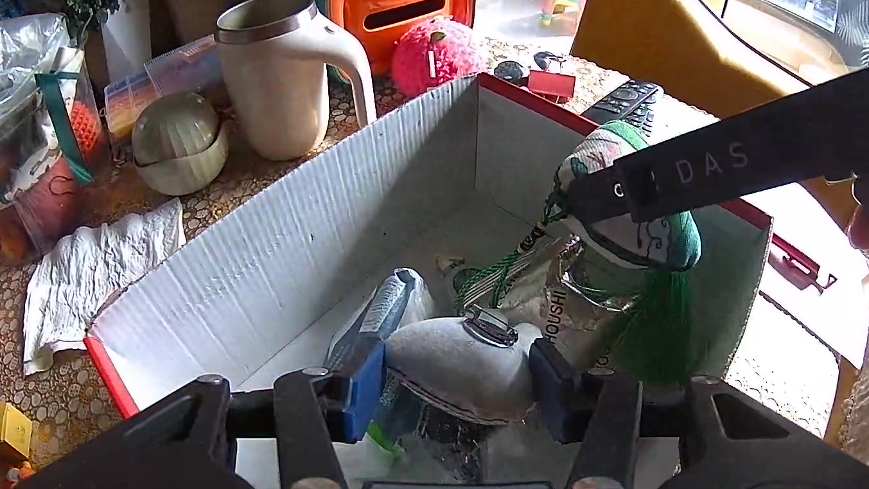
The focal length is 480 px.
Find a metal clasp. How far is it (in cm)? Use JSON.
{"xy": [491, 328], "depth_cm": 14.9}
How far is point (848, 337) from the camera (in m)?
0.290
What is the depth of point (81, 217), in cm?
35.1
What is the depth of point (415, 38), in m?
0.434
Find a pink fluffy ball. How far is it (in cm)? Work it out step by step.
Pixel: (437, 53)
Endpoints: (390, 71), (474, 38)
Size in pixels = √((474 - 390)² + (71 - 38)²) = 90 px
True size ≈ 8.8 cm
Distance from the camera = focal length · true size / size in pixels = 480 · 8.8 / 90 = 46.9 cm
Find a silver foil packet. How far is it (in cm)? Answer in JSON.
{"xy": [565, 299], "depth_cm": 22.4}
